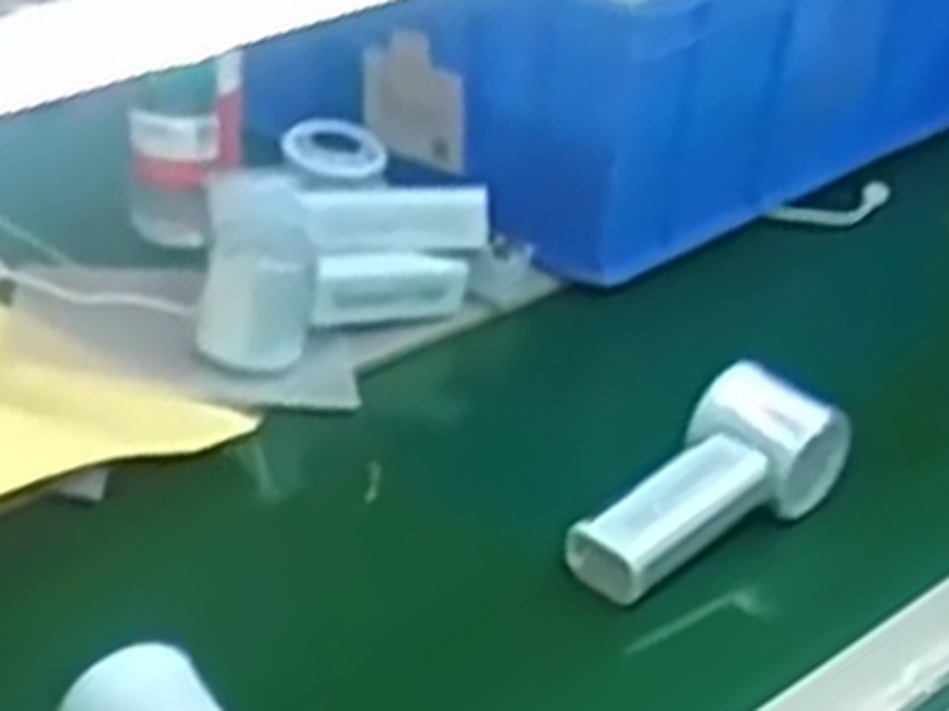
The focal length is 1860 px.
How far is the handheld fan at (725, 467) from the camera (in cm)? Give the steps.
Edge pixels: (813, 396), (614, 602)
Physical size ≈ 12.9 cm
Size in pixels = √((813 - 614)² + (602 - 396)²) = 286 px
Distance from the camera = focal length · physical size / size in pixels = 1860 · 12.9 / 286 = 83.9 cm
